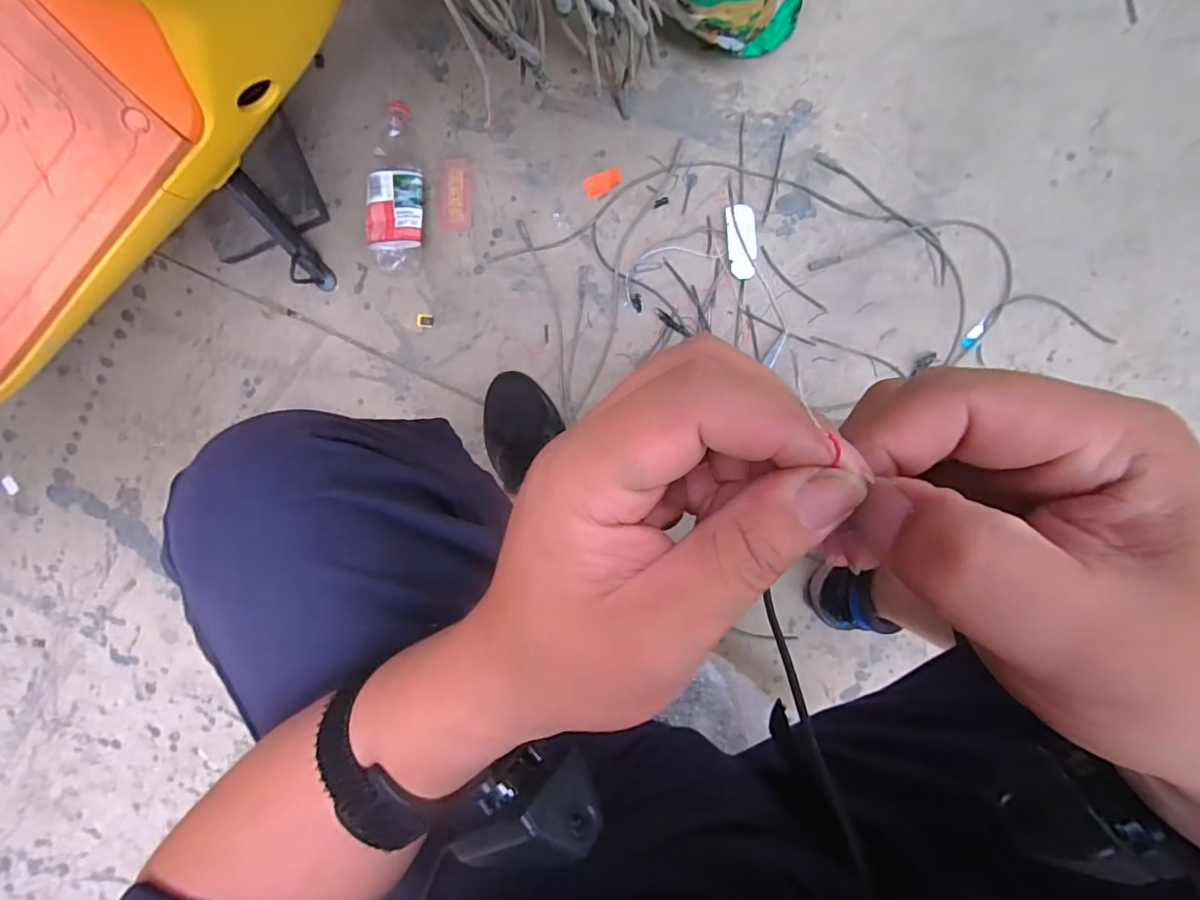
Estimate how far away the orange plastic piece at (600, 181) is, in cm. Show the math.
Opposite edges: (583, 190), (621, 175)
Actual span ≈ 5.3 cm
Apparent span = √((621 - 583)² + (190 - 175)²) = 41 px
Focal length ≈ 530 px
Distance = focal length · actual span / apparent span = 530 · 5.3 / 41 = 68.5 cm
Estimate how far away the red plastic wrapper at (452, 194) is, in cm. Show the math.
Opposite edges: (455, 157), (454, 230)
Actual span ≈ 9.6 cm
Apparent span = √((455 - 454)² + (230 - 157)²) = 73 px
Distance = focal length · actual span / apparent span = 530 · 9.6 / 73 = 69.7 cm
